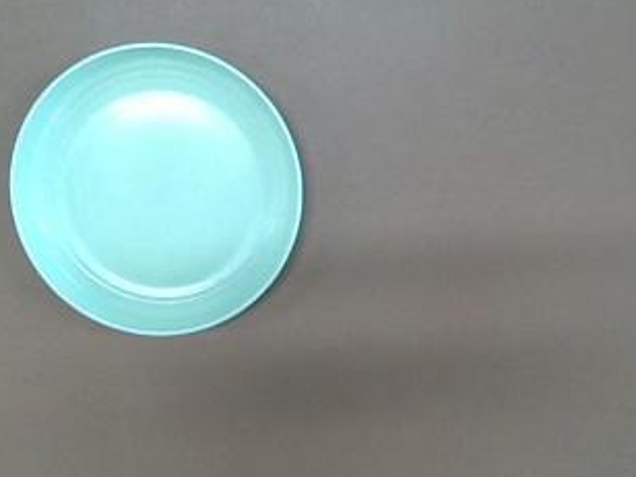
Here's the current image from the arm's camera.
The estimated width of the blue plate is one hundred ninety-eight millimetres.
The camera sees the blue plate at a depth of five hundred fifty-six millimetres.
